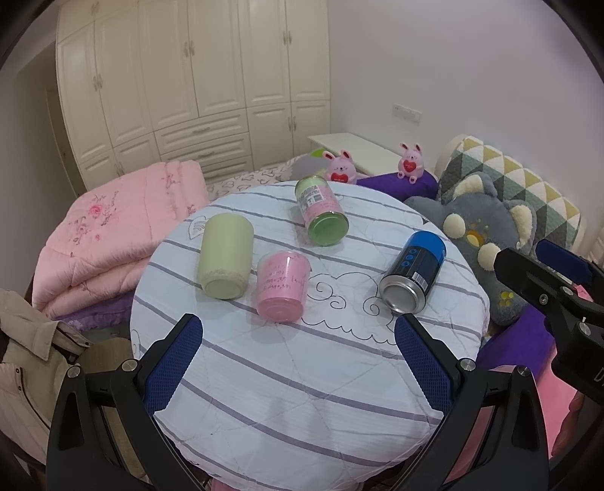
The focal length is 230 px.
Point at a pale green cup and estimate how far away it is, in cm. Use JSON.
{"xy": [226, 257], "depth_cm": 28.4}
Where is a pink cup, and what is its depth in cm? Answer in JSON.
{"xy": [282, 286], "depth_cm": 25.2}
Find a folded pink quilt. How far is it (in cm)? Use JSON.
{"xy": [113, 234], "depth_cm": 68.7}
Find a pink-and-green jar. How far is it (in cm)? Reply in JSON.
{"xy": [321, 211], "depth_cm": 34.4}
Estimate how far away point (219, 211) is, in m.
0.464
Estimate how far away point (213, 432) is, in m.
0.168
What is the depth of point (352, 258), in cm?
35.3
